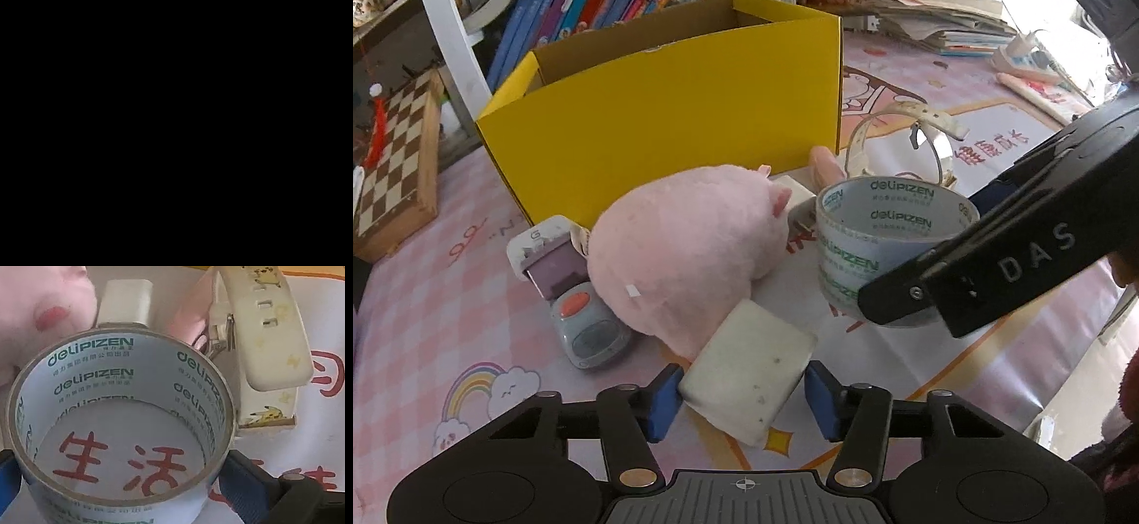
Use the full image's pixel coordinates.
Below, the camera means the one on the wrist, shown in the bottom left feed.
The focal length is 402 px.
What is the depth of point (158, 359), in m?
0.156
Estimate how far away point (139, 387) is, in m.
0.181
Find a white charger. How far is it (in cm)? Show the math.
Position in the image: (125, 301)
Edges: (100, 302), (151, 302)
Size in pixels = 151 - 100 = 51 px
Actual size ≈ 2.7 cm
Distance = focal length · actual size / size in pixels = 402 · 2.7 / 51 = 21.3 cm
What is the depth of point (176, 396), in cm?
16.6
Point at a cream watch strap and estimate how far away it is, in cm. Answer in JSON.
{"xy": [266, 337], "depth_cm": 11.3}
